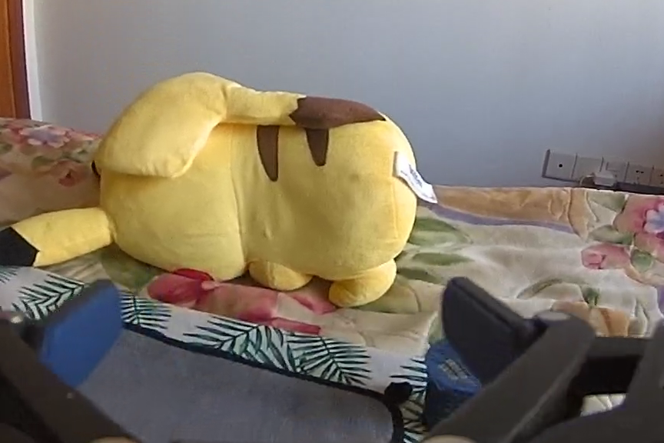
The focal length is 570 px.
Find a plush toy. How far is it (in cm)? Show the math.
Position in the image: (227, 180)
Opposite edges: (200, 270), (223, 79)
Span in the image = √((223 - 200)² + (270 - 79)²) = 192 px
True span ≈ 21.6 cm
Distance from the camera = focal length · true span / span in the image = 570 · 21.6 / 192 = 64.1 cm
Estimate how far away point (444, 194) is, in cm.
82.0
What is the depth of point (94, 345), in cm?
11.7
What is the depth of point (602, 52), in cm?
133.7
